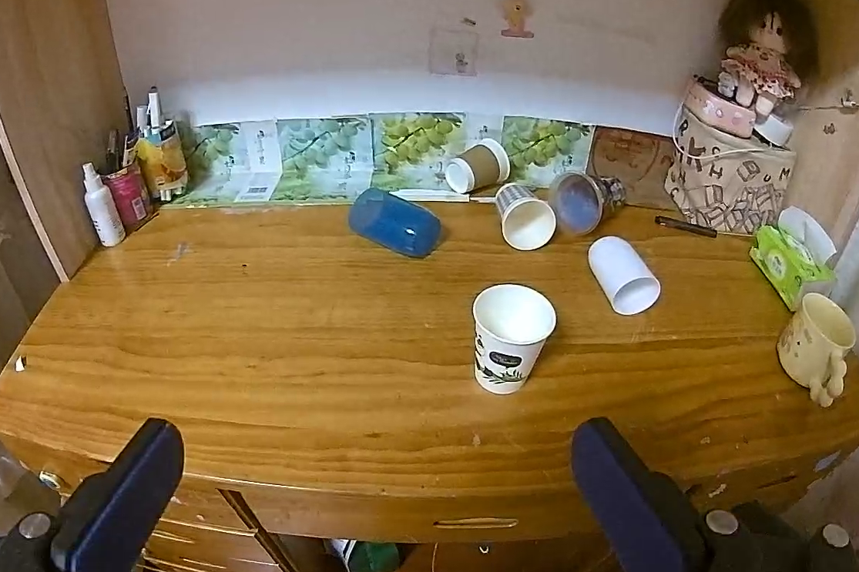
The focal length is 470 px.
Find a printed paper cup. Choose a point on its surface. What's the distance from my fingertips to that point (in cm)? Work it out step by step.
Where the fingertips would meet: pixel (370, 411), depth ≈ 13.1 cm
Printed paper cup: pixel (511, 339), depth ≈ 41.1 cm
Ahead = object depth - fingertip depth = 41.1 - 13.1 = 28.0 cm
Right of the fingertips ≈ 12.6 cm
Down from the fingertips ≈ 1.1 cm
Total distance = √(ahead² + right² + down²) = √(28.0² + 12.6² + 1.1²) = 30.7 cm
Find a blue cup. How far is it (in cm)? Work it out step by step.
Position in the image: (396, 223)
Opposite edges: (352, 205), (439, 243)
Apparent span = √((439 - 352)² + (243 - 205)²) = 95 px
True span ≈ 12.0 cm
Distance from the camera = focal length · true span / apparent span = 470 · 12.0 / 95 = 59.4 cm
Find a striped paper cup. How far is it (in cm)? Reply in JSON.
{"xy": [525, 215], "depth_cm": 58.0}
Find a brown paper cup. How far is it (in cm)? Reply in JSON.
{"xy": [479, 165], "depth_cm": 67.4}
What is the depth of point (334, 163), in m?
0.77
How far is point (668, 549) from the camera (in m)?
0.06
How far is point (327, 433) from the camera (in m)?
0.41
